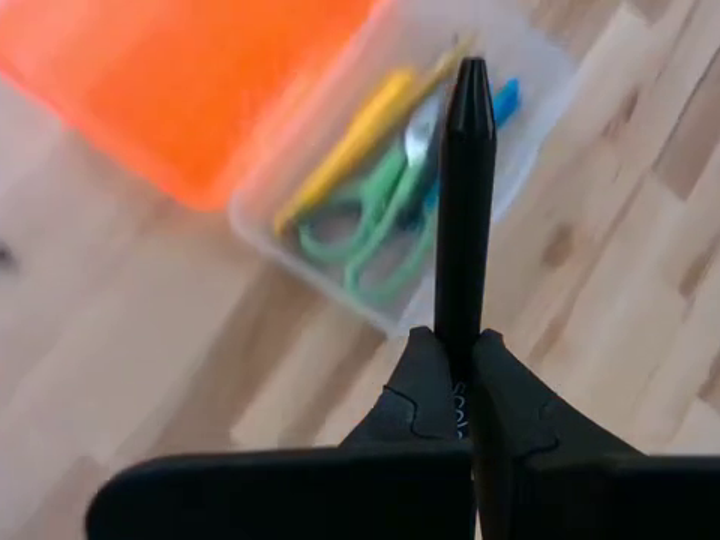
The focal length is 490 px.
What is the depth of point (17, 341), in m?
0.26
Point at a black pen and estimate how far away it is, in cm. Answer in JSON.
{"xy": [464, 210], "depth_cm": 8.6}
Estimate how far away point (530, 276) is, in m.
0.34
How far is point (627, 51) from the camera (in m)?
0.38
